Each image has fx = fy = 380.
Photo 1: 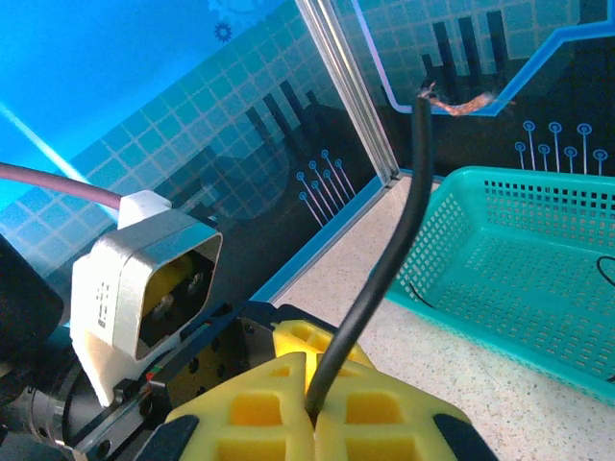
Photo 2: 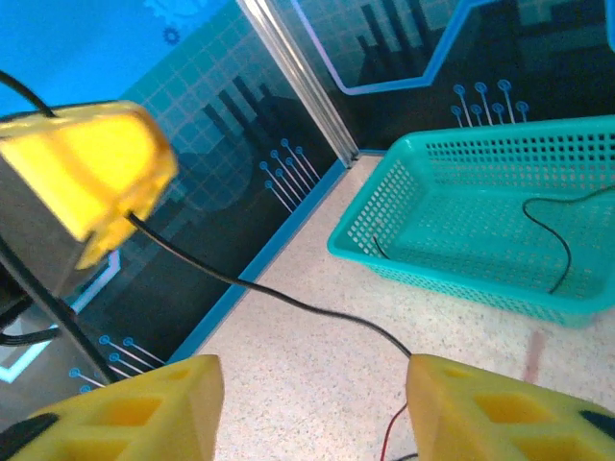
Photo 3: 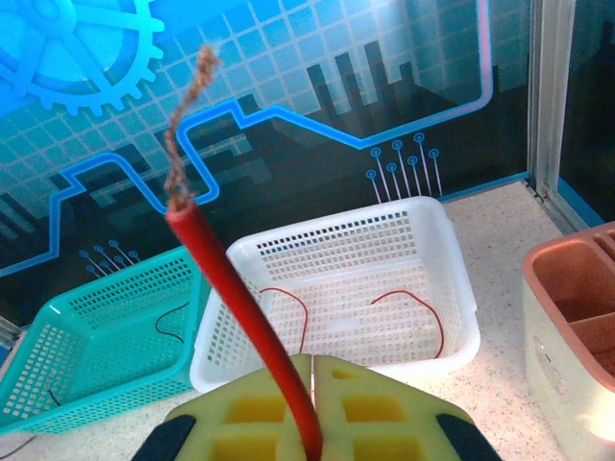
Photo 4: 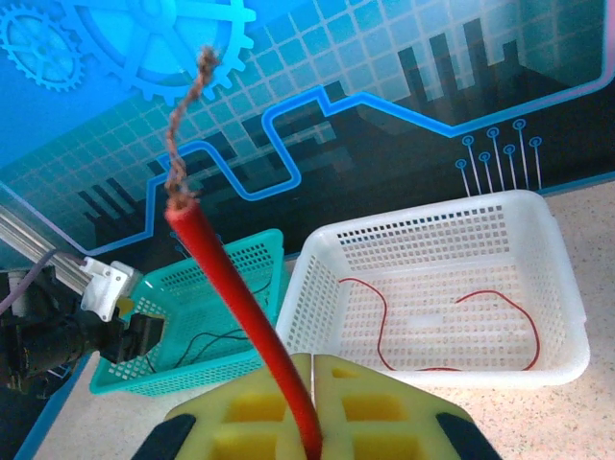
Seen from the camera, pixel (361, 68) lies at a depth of 53.1 cm.
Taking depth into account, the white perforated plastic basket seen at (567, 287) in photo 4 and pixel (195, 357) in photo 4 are 59.8 cm apart.
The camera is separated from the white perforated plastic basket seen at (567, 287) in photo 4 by 37.5 cm.
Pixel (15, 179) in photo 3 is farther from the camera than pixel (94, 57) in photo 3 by 12.2 cm.
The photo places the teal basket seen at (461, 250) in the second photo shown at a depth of 54.4 cm.
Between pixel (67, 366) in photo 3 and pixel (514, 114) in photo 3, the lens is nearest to pixel (514, 114) in photo 3.
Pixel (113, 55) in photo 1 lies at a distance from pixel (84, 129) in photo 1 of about 11.5 cm.
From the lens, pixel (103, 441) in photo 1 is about 13.2 cm away.
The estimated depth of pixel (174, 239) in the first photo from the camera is 12.7 cm.
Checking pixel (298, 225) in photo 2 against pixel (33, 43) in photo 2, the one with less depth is pixel (33, 43) in photo 2.
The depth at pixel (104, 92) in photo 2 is 61.5 cm.
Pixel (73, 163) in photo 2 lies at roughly 10.7 cm from the camera.
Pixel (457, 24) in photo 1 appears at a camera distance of 52.5 cm.
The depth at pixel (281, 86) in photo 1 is 69.7 cm.
